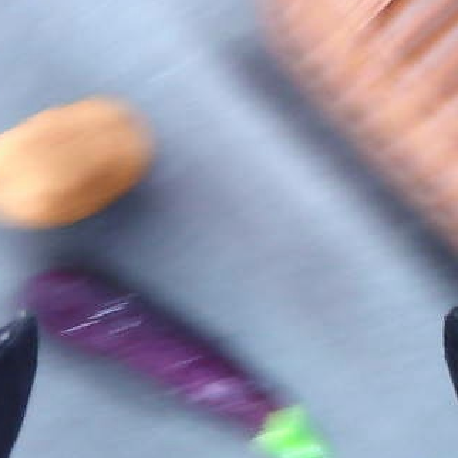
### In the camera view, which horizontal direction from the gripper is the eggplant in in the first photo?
Left.

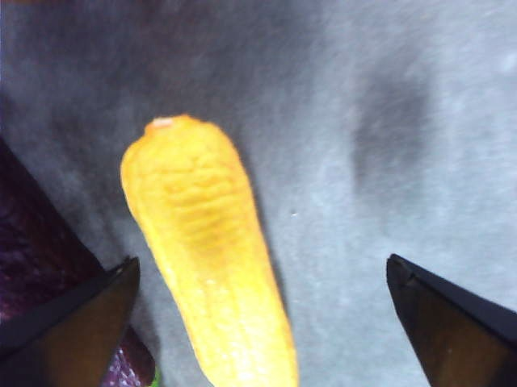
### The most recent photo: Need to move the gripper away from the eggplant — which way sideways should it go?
Right.

